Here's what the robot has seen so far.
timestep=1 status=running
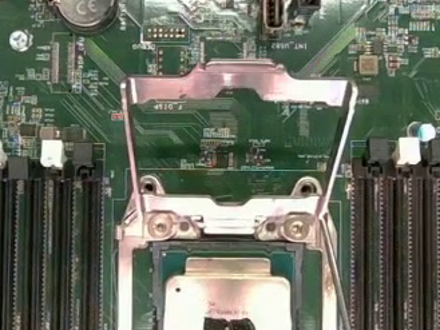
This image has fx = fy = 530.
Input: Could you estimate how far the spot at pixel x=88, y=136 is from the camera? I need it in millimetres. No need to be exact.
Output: ~185 millimeters.
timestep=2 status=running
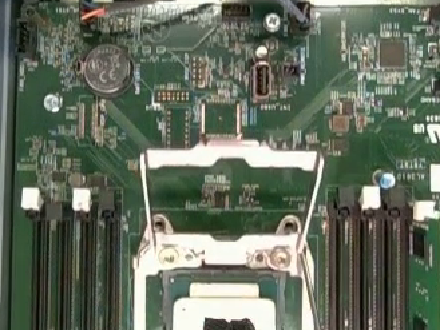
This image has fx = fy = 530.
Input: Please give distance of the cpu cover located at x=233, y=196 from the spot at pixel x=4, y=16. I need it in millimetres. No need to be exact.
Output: ~123 millimeters.
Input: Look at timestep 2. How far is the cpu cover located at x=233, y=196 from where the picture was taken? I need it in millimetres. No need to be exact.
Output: ~228 millimeters.
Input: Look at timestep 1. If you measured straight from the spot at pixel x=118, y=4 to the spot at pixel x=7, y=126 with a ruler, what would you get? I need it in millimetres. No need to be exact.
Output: ~59 millimeters.
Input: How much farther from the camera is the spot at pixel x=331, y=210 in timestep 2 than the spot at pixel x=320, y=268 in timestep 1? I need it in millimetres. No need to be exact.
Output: 40 millimeters.
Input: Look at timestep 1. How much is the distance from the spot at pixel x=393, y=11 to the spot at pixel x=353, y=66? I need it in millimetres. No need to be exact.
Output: ~25 millimeters.
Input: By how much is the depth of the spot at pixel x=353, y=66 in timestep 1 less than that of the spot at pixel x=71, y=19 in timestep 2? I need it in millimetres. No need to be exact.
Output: 36 millimeters.
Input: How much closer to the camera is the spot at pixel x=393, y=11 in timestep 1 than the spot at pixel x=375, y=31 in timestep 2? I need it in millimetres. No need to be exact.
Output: 41 millimeters.
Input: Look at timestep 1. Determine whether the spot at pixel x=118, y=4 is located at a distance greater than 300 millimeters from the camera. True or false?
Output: False.
